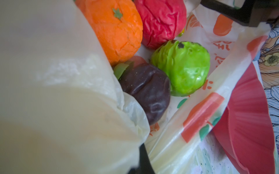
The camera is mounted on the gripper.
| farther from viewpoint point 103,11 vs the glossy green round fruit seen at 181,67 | The glossy green round fruit seen at 181,67 |
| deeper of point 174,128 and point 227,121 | Point 227,121 |
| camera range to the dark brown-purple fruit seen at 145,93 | 8.4 cm |
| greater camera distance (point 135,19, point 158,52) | Point 158,52 |
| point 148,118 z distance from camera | 8.5 cm |
